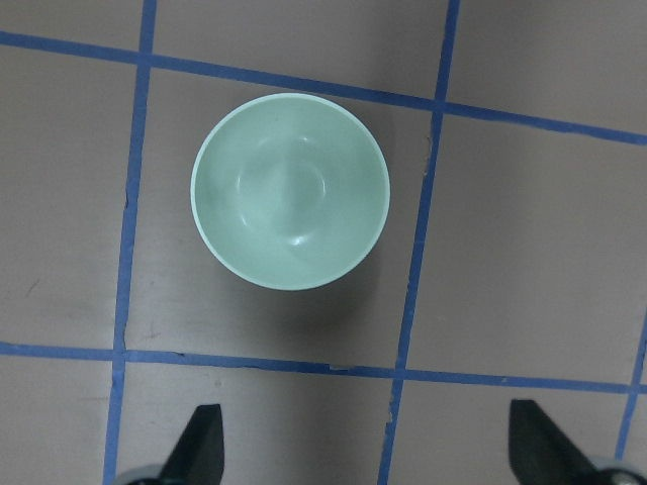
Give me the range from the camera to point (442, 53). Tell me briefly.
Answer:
The range from the camera to point (442, 53) is 397 mm.
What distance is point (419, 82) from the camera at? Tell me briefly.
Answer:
In camera coordinates, point (419, 82) has a depth of 397 mm.
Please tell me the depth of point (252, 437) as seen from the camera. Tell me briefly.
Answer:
Point (252, 437) is at a depth of 415 mm.
